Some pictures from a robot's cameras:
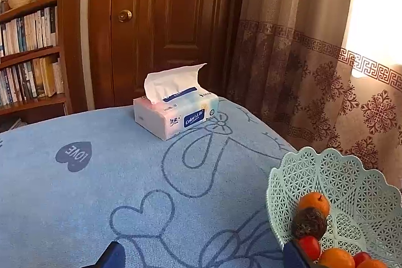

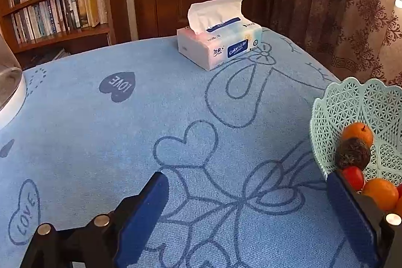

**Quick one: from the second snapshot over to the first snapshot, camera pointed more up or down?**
up

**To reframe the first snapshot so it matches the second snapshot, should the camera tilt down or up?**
down

